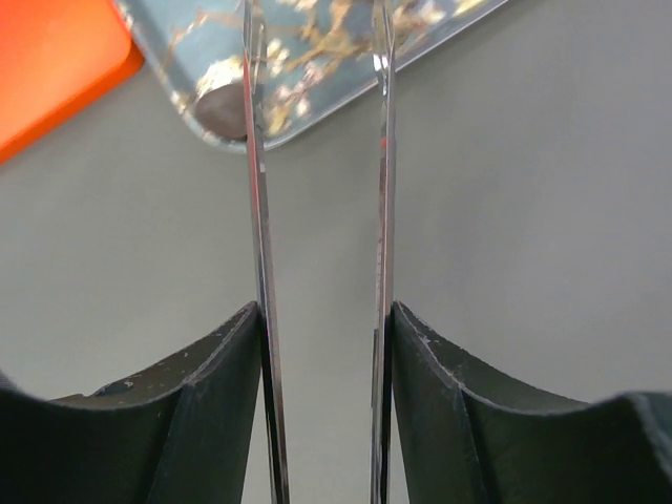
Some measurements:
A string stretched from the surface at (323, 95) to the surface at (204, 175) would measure 0.087 metres.
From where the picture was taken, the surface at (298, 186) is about 0.248 metres away.
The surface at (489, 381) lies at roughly 0.081 metres from the camera.
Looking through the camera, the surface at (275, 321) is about 0.255 metres away.
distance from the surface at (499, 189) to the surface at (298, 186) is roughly 0.118 metres
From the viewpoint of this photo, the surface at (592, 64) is 0.230 metres away.
